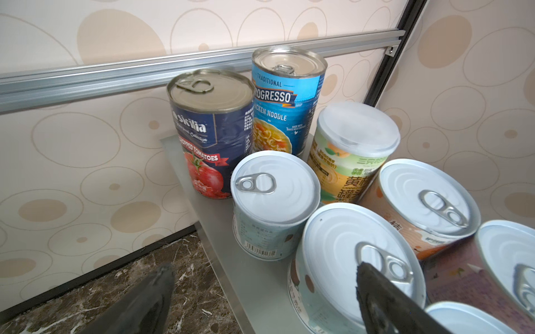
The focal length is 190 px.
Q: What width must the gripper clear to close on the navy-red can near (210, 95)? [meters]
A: 0.067 m
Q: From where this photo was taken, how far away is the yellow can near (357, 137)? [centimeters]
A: 16.6 cm
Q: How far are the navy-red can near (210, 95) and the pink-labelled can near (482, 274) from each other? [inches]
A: 8.9 in
